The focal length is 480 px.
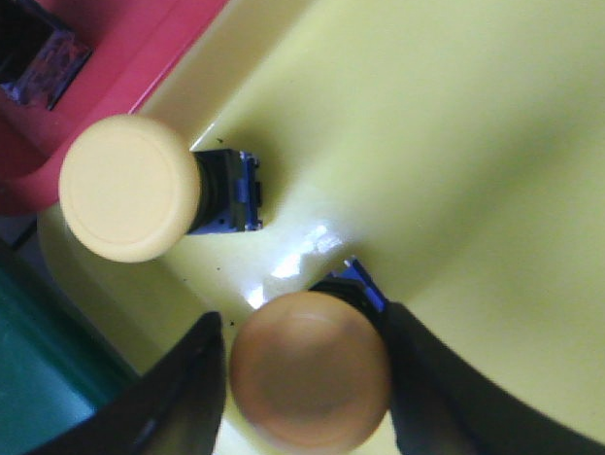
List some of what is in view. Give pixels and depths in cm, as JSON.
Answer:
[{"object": "yellow-capped button", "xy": [310, 373], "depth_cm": 10.4}, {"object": "yellow tray", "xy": [455, 139], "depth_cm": 18.4}]

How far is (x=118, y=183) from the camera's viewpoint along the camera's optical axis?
123 millimetres

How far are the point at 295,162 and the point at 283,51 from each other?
0.046m

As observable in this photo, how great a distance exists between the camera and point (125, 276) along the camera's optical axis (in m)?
0.187

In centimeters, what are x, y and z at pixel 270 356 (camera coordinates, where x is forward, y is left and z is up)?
(10.6, 0.7, -2.8)

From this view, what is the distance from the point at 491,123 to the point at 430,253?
0.177 ft

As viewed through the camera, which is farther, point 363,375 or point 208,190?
point 208,190

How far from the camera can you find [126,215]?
0.404ft

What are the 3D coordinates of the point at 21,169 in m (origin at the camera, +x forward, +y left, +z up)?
(0.193, 0.113, 0.023)

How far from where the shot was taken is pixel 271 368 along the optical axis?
4.15 inches

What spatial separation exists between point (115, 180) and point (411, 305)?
0.119 metres

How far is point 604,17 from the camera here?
6.86 inches

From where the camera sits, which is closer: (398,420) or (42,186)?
(398,420)

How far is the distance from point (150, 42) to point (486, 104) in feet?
0.412

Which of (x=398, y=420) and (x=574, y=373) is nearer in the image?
(x=398, y=420)

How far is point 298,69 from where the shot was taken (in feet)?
0.632

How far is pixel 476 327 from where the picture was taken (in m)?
0.184

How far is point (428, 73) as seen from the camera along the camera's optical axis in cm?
18.5
